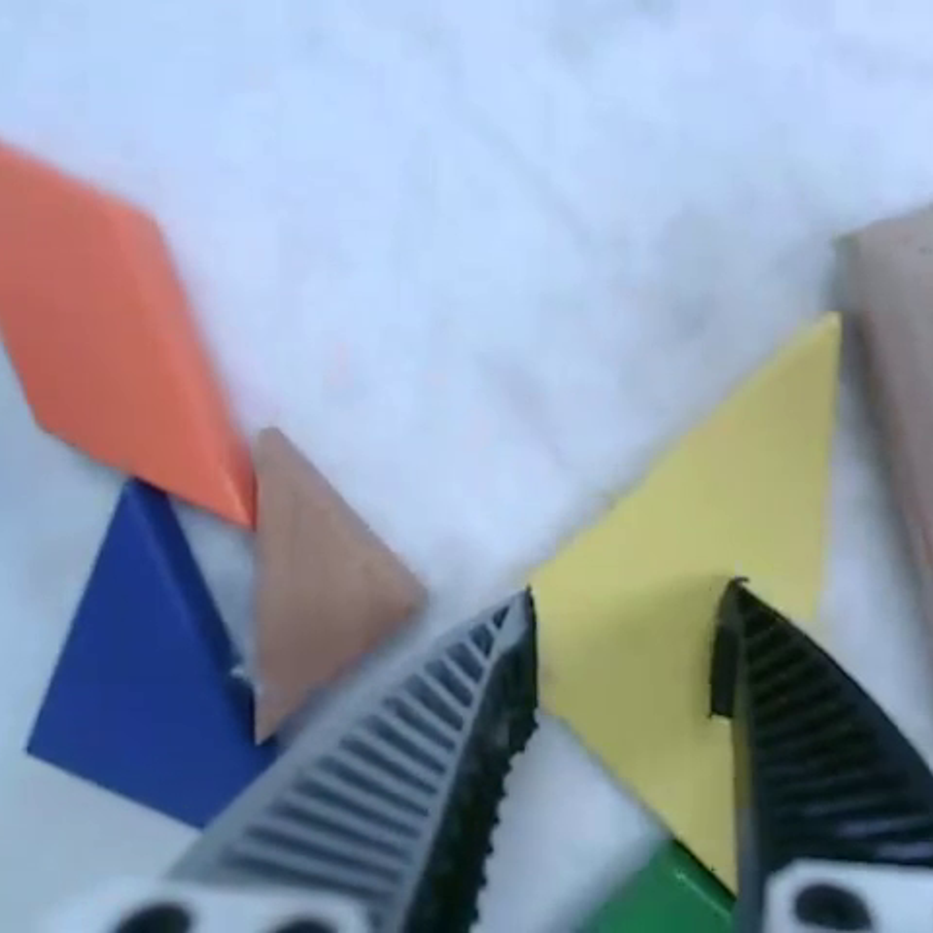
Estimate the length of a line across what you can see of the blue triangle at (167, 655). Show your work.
True span ≈ 2.6 cm
Edges: (72, 619), (249, 686)
Apparent span = √((249 - 72)² + (686 - 619)²) = 189 px
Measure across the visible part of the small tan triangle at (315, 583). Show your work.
True span ≈ 2.4 cm
Edges: (255, 583), (420, 583)
Apparent span = 420 - 255 = 165 px
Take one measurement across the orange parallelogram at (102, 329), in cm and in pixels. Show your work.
True span ≈ 2.5 cm
Edges: (13, 367), (187, 295)
Apparent span = √((187 - 13)² + (367 - 295)²) = 188 px
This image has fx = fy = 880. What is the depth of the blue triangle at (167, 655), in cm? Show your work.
Distance = focal length · true span / apparent span = 880 · 2.6 / 189 = 12.1 cm
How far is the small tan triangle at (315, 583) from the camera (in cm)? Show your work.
Distance = focal length · true span / apparent span = 880 · 2.4 / 165 = 12.8 cm
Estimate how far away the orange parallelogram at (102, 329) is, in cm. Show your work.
Distance = focal length · true span / apparent span = 880 · 2.5 / 188 = 11.7 cm
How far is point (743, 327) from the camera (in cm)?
12.6
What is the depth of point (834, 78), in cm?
11.9
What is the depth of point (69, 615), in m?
0.14
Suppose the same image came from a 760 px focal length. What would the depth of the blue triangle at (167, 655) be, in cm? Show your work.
Distance = focal length · true span / apparent span = 760 · 2.6 / 189 = 10.5 cm
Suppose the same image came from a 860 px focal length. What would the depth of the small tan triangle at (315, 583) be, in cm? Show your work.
Distance = focal length · true span / apparent span = 860 · 2.4 / 165 = 12.5 cm
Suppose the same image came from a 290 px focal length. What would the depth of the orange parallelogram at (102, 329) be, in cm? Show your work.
Distance = focal length · true span / apparent span = 290 · 2.5 / 188 = 3.9 cm
